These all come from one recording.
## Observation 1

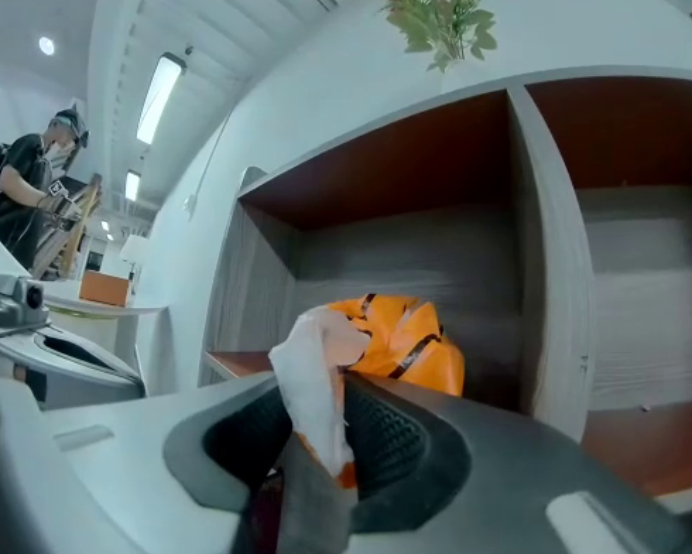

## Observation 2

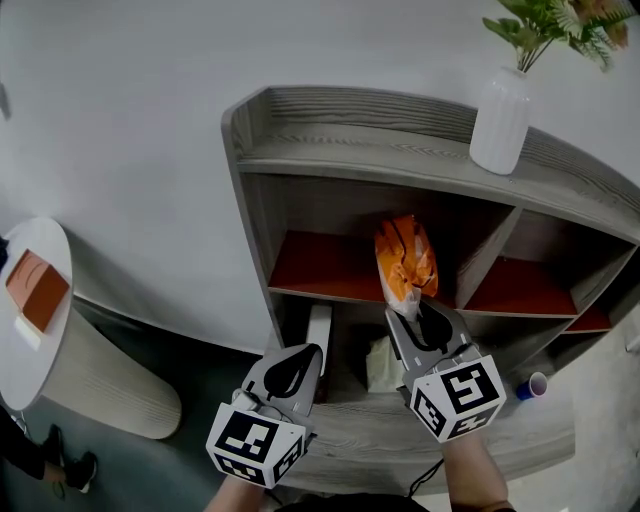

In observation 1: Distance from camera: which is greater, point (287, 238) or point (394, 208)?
Point (287, 238), I'd say.
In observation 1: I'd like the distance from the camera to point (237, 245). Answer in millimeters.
Somewhere near 259 mm.
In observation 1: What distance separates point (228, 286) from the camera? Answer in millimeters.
Approximately 247 mm.
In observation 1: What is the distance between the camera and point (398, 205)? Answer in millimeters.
Point (398, 205) sits about 240 mm away.
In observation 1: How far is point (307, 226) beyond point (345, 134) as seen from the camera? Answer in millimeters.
173 mm, approximately.
